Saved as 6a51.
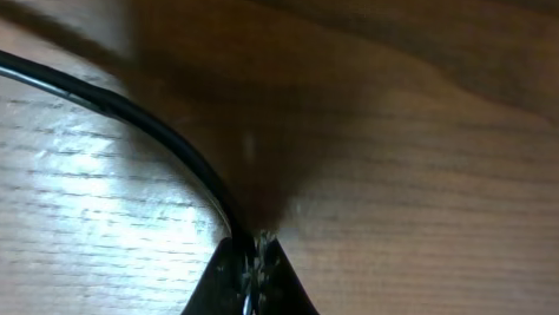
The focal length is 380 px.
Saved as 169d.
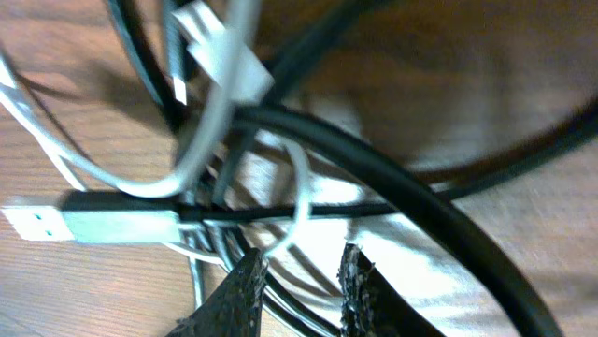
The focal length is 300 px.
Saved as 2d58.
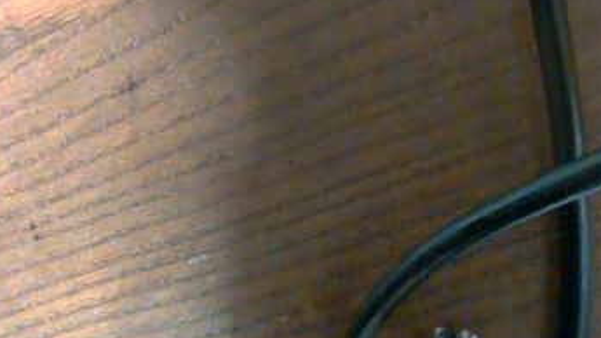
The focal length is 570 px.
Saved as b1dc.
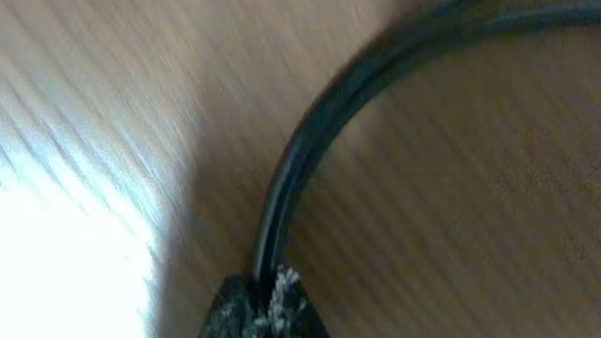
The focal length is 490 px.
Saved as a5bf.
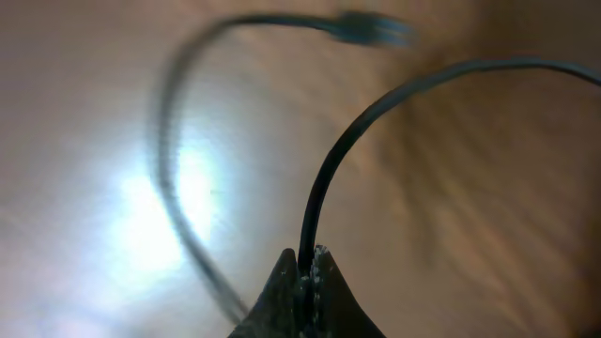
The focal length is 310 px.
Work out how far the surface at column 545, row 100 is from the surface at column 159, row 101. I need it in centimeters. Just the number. 21.9
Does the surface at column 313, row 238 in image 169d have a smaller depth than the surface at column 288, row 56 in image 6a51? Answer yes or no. No.
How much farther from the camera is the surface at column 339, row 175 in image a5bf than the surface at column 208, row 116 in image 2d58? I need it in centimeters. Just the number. 7.6
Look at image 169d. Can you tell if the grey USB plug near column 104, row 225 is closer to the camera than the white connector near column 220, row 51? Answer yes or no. No.
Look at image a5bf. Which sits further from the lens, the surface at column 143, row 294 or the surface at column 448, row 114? surface at column 143, row 294
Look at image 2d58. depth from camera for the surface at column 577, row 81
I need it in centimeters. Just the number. 8.7
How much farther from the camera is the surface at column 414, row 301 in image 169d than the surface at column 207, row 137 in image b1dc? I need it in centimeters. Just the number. 2.1
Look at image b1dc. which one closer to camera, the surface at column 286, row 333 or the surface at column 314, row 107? surface at column 286, row 333
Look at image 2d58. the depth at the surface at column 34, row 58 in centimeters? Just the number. 11.9
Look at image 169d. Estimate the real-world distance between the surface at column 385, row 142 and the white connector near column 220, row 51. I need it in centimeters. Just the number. 4.7
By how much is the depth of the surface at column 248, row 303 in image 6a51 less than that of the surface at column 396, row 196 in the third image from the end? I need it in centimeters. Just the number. 3.1
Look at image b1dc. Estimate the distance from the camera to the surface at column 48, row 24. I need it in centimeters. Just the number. 8.4
